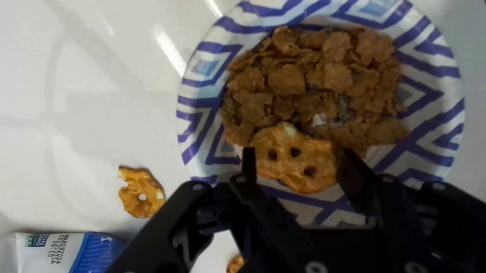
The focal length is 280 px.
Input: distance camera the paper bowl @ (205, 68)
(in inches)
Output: 5.7in
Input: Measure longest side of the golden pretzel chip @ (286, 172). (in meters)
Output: 0.054m
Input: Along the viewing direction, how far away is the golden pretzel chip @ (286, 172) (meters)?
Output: 0.169m
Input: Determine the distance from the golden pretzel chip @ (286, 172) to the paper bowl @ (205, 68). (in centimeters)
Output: 7.8cm
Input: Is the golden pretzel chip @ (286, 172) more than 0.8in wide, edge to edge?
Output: Yes
